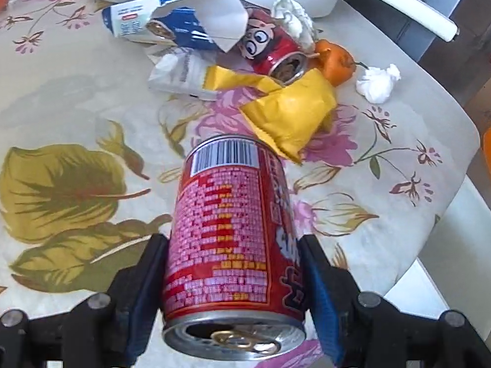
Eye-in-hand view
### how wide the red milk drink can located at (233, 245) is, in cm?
Close to 4.5 cm.

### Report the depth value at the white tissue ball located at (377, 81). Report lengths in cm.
The camera is 31.6 cm from the white tissue ball located at (377, 81).

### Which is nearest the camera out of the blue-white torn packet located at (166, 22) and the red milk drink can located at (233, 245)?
That's the red milk drink can.

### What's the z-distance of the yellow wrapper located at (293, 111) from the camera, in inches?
Around 9.9 in.

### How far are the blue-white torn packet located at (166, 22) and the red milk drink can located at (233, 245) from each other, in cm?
About 20.9 cm.

